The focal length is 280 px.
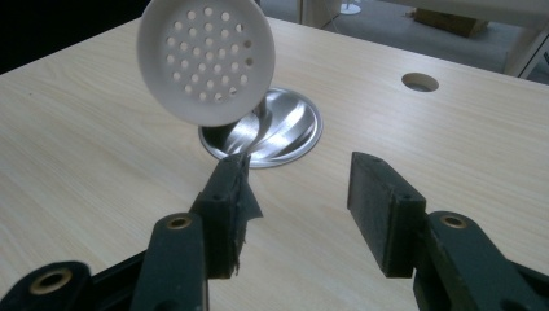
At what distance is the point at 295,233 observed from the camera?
24.2 centimetres

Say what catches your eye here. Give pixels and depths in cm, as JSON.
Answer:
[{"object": "perforated bowl", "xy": [206, 61], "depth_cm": 23.9}]

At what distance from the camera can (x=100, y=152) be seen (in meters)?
0.312

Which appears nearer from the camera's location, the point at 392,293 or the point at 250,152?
the point at 392,293

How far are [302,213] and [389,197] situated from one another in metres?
0.187

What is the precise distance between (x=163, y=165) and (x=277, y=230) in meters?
0.141

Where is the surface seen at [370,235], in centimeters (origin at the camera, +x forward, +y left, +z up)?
(8.4, -2.9, -2.4)

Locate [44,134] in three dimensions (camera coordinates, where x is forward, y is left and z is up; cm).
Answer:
(33.3, 27.4, 2.5)

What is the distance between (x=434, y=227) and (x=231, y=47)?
214 mm

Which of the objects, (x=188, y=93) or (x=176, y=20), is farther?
(x=188, y=93)

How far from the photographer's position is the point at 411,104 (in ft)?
1.188

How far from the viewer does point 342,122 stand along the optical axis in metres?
0.340

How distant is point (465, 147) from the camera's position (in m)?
0.310

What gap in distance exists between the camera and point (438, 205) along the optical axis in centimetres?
26.0

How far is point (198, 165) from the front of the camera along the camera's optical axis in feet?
0.968

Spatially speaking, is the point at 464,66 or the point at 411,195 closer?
the point at 411,195

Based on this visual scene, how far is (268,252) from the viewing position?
23.1 cm

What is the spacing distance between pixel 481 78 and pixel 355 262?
1.159 ft
